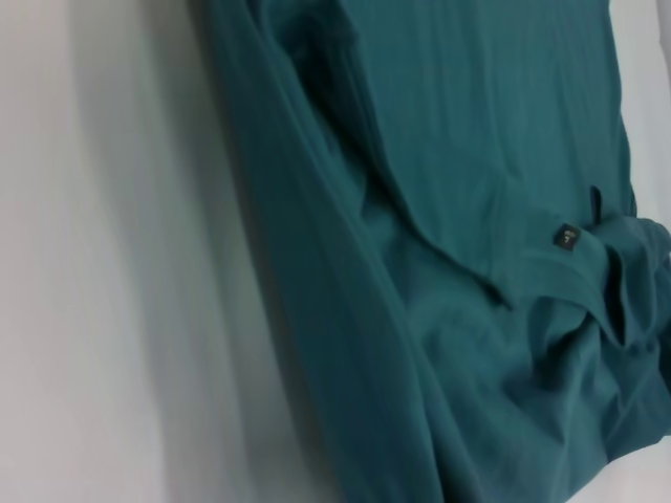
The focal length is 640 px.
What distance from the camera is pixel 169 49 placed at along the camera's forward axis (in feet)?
0.63

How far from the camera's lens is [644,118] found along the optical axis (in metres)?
0.69

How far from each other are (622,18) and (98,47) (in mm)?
645

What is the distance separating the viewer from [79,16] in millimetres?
170

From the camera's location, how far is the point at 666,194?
0.72 meters

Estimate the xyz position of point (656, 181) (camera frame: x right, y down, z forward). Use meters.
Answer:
(0.350, -0.079, 0.688)

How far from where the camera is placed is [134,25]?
7.21 inches

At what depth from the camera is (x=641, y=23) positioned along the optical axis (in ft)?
2.46

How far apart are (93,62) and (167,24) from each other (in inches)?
1.23

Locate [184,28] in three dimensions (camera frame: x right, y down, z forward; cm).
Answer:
(-4.4, -7.0, 19.8)

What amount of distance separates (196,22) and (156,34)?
0.058 ft

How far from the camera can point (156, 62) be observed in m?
0.19

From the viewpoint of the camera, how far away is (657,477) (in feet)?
1.72

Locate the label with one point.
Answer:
(567, 237)
